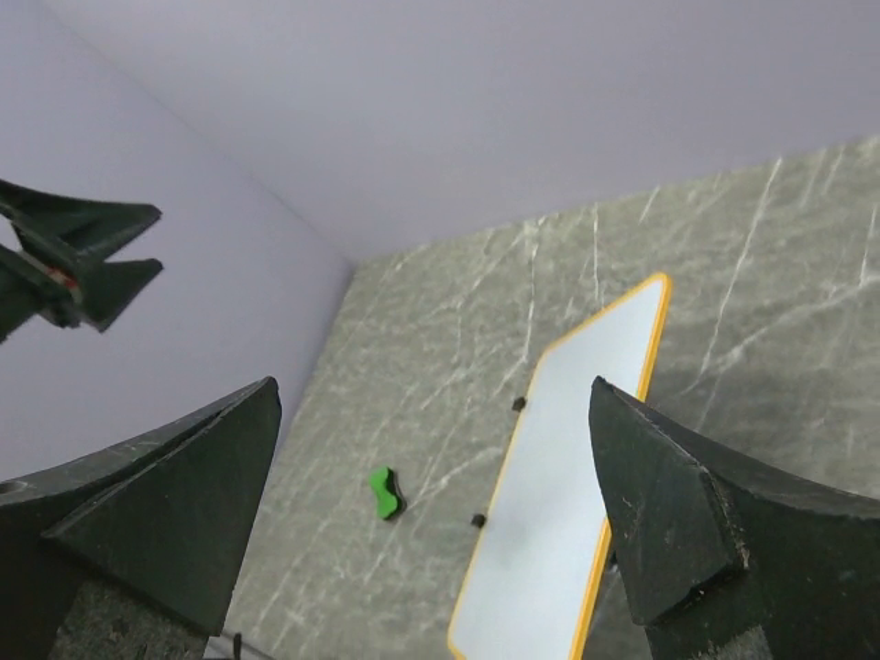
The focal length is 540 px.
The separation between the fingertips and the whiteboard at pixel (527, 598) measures 33.8 centimetres.
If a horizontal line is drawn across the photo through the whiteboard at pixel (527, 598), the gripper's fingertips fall above it.
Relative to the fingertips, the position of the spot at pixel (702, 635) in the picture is lower.
